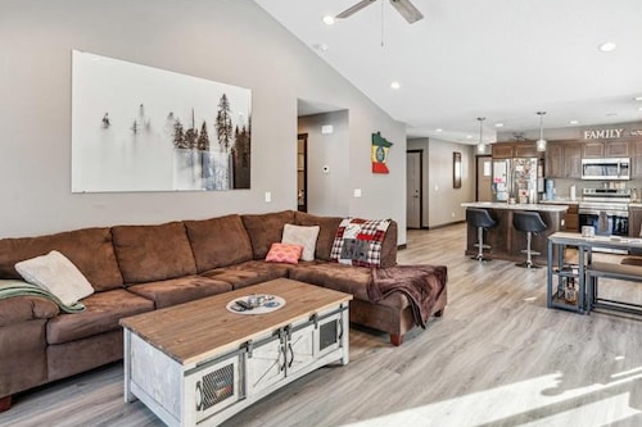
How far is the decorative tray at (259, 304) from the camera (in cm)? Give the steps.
Opposite edges: (226, 305), (286, 303)
Physical size ~ 39.5 cm
Size in pixels = sqrt((286 - 226)**2 + (305 - 303)**2) = 60 px
Focal length ~ 390 px
Depth = focal length * physical size / size in pixels = 390 * 39.5 / 60 = 256.8 cm
